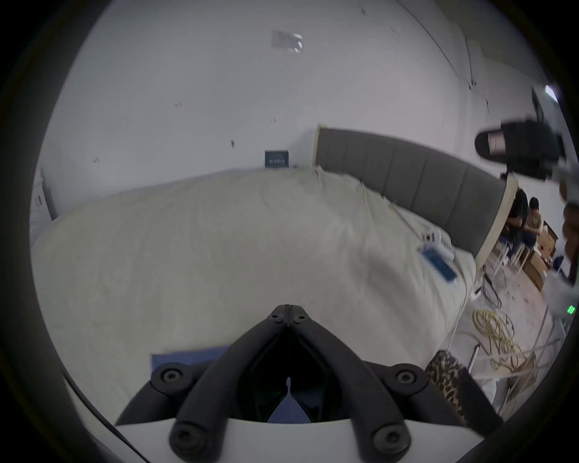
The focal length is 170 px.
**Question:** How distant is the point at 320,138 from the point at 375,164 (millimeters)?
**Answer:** 532 mm

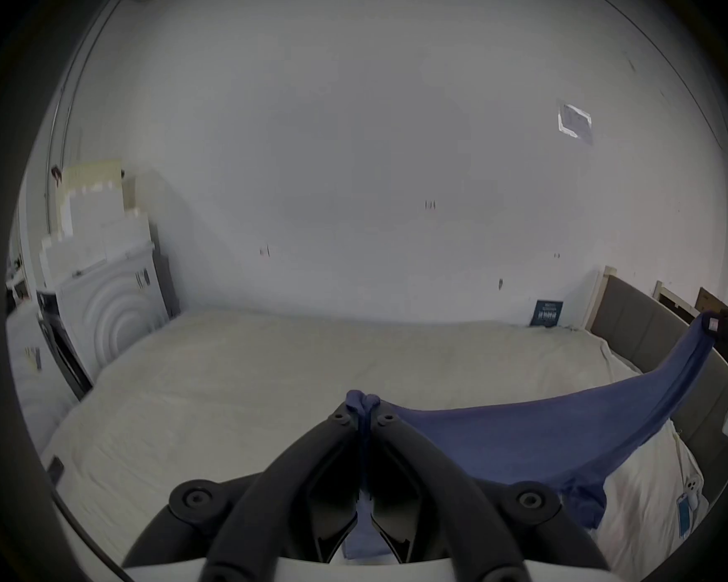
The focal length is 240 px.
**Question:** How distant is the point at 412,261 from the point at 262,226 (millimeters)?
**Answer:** 616 mm

